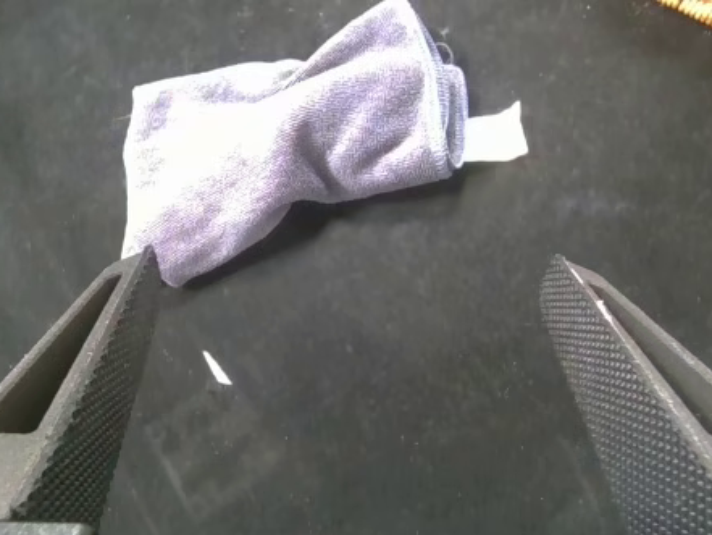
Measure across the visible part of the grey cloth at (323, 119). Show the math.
Physical size ~ 17.0 cm
Opposite edges: (128, 198), (454, 66)
Size in the image = sqrt((454 - 128)**2 + (198 - 66)**2) = 352 px
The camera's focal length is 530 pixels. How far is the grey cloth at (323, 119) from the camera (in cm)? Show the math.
Depth = focal length * physical size / size in the image = 530 * 17.0 / 352 = 25.6 cm
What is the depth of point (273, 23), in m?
0.310
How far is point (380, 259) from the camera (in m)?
0.241
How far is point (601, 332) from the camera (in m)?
0.100
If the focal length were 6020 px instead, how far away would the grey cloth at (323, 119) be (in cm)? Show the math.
Depth = focal length * physical size / size in the image = 6020 * 17.0 / 352 = 290.7 cm
